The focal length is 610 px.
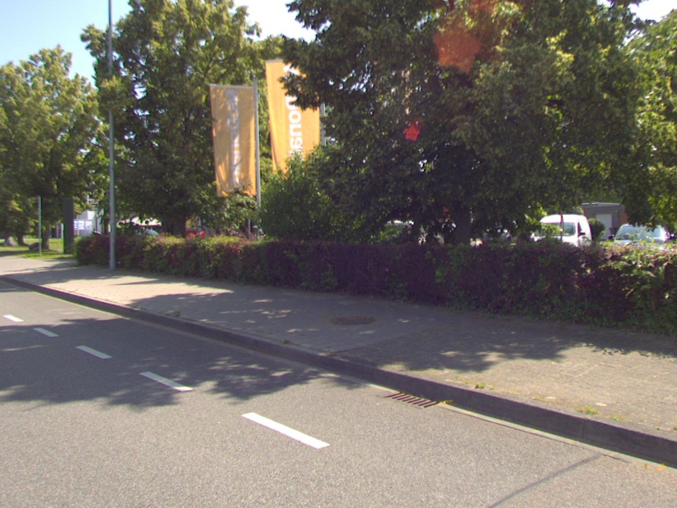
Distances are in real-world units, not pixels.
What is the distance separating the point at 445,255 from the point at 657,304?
310 cm

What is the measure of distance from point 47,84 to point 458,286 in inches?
1324

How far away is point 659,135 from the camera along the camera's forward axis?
8632 millimetres

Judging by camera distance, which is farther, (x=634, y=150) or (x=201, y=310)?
(x=201, y=310)

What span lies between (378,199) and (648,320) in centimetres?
517

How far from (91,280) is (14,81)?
20.8 m

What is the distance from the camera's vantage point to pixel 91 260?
2226 cm

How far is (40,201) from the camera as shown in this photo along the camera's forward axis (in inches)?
1304

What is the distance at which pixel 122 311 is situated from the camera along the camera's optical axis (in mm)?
10893

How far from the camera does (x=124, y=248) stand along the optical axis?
18903 mm

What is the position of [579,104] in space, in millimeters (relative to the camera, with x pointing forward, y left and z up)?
(10033, -4093, 2472)

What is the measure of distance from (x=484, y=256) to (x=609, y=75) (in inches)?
133

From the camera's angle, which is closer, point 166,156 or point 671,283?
point 671,283

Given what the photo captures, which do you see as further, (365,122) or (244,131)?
(244,131)

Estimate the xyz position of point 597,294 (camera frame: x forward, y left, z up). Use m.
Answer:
(7.44, -3.21, -0.48)

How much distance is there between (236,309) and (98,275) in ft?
30.3

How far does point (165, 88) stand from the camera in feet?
67.0

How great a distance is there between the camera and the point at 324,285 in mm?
11552

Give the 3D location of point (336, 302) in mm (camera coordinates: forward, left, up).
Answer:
(10135, 27, -776)

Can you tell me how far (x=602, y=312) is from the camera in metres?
7.46

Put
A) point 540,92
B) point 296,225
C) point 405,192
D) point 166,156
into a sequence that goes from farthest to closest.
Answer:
point 166,156, point 296,225, point 405,192, point 540,92

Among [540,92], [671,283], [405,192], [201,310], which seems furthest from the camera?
[405,192]

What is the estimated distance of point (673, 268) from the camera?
6695mm
